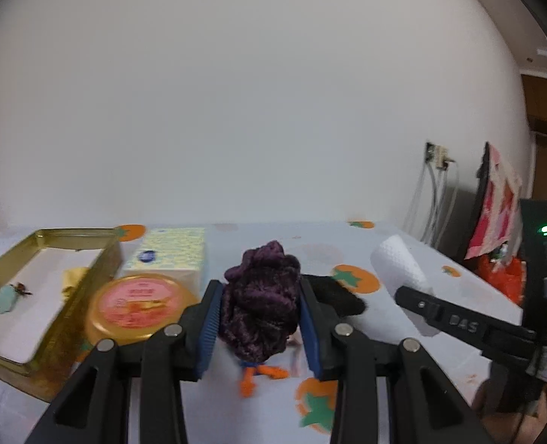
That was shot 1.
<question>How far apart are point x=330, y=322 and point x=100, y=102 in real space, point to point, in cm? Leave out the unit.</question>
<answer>56.9</answer>
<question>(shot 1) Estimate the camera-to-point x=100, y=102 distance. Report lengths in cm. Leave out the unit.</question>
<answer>35.1</answer>
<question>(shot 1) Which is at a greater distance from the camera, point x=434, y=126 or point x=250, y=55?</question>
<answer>point x=434, y=126</answer>
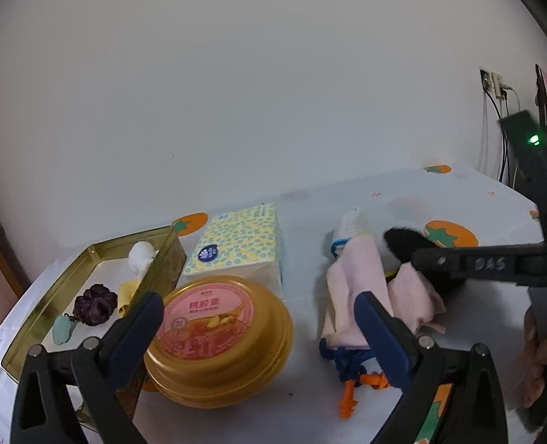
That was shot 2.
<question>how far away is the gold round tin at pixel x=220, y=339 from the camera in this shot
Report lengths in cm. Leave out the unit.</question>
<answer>12.7</answer>
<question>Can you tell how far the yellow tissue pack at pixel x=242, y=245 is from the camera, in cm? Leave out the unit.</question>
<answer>22.2</answer>
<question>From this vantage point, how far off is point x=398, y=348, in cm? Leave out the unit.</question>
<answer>6.4</answer>
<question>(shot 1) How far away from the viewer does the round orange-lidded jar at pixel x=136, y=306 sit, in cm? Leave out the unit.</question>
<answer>16.1</answer>
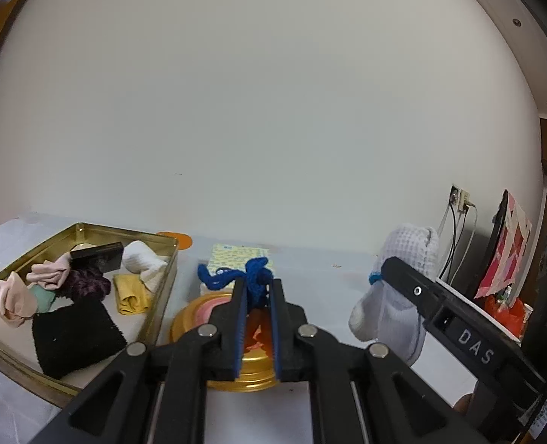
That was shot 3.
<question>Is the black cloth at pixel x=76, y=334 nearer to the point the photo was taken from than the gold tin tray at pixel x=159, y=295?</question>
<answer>yes</answer>
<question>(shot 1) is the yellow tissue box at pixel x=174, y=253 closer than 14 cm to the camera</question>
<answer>no</answer>
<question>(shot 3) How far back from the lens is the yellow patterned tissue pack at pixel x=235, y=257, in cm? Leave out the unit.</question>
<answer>31.1</answer>
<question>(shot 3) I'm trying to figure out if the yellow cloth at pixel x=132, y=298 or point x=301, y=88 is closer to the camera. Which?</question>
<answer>yellow cloth at pixel x=132, y=298</answer>
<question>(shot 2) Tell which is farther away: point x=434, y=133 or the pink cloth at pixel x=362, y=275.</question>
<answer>point x=434, y=133</answer>
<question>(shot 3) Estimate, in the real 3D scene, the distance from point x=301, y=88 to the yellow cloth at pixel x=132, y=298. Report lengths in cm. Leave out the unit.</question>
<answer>51.7</answer>
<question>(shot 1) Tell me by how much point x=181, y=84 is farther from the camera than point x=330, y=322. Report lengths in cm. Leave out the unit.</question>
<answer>31.9</answer>
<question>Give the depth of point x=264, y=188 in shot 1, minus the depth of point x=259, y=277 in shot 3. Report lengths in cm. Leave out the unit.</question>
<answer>42.3</answer>
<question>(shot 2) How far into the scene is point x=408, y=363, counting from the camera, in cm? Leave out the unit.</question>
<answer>5.6</answer>
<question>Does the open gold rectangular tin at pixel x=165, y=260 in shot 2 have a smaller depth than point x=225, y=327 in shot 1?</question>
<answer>no</answer>
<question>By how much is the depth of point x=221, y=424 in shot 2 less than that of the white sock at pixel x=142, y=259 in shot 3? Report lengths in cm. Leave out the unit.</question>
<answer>15.1</answer>
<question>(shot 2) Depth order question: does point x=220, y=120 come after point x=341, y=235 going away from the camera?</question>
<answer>yes</answer>
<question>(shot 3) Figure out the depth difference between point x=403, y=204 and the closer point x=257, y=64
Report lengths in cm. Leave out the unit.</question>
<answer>20.8</answer>
